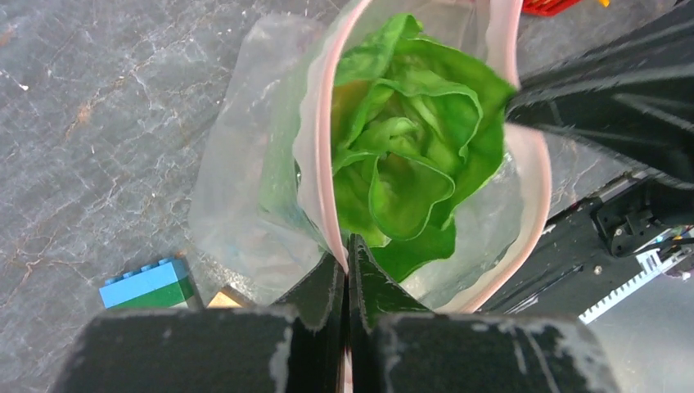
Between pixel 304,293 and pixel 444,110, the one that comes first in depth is pixel 304,293.
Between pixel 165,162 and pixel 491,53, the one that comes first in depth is pixel 491,53.
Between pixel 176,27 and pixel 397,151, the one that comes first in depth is pixel 397,151.
